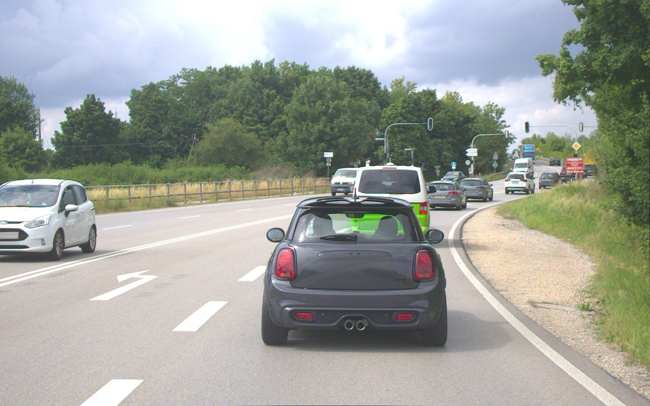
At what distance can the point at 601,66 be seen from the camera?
26.5m

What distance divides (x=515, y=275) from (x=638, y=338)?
9369 mm

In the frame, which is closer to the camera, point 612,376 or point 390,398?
point 390,398

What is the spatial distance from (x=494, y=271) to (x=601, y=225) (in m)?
17.4

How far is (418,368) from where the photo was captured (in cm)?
973

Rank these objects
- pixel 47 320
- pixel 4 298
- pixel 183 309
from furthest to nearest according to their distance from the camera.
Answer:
pixel 4 298 > pixel 183 309 > pixel 47 320

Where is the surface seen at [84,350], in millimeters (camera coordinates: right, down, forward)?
(-2215, 1395, 10775)

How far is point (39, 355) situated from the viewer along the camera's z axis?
407 inches

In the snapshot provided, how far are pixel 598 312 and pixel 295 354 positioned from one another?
18.2 feet

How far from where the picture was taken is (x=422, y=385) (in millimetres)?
8914

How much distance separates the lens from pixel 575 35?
26.4 m

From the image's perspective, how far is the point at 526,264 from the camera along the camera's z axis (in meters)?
23.2

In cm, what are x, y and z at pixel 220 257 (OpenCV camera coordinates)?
(-205, 116, 2319)

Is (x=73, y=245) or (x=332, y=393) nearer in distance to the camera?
(x=332, y=393)

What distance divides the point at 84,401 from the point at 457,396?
2.66 metres

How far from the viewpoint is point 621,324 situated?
1260 cm

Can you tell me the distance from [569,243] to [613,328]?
21.0 meters

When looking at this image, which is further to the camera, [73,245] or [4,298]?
[73,245]

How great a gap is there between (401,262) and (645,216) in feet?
56.2

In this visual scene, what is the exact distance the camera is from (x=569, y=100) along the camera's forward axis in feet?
87.8

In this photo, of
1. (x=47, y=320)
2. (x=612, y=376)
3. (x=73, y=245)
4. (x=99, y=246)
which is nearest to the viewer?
(x=612, y=376)

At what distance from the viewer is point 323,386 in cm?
880

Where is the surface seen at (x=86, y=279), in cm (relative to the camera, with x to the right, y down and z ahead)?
(-368, 124, 1804)
